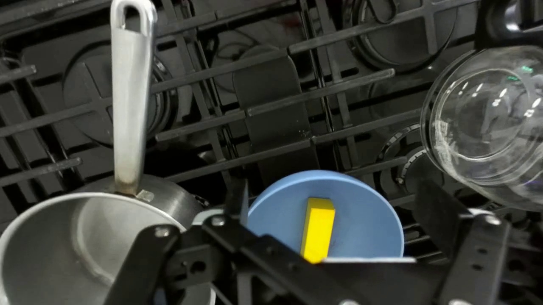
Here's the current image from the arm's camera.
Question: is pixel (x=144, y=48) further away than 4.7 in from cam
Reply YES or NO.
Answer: YES

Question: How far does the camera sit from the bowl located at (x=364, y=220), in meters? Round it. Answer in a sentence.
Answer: From where the picture was taken, the bowl located at (x=364, y=220) is about 0.35 m away.

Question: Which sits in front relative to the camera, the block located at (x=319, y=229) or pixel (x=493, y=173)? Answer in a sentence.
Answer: When the block located at (x=319, y=229) and pixel (x=493, y=173) are compared by distance to the camera, the closer is pixel (x=493, y=173).

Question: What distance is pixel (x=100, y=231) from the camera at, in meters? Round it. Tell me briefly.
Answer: The distance between the lens and pixel (x=100, y=231) is 0.36 m.

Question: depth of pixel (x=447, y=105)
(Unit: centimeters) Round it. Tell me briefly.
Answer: The range from the camera to pixel (x=447, y=105) is 29 cm.

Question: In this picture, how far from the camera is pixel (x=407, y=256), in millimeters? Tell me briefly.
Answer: The distance between the lens and pixel (x=407, y=256) is 421 mm.

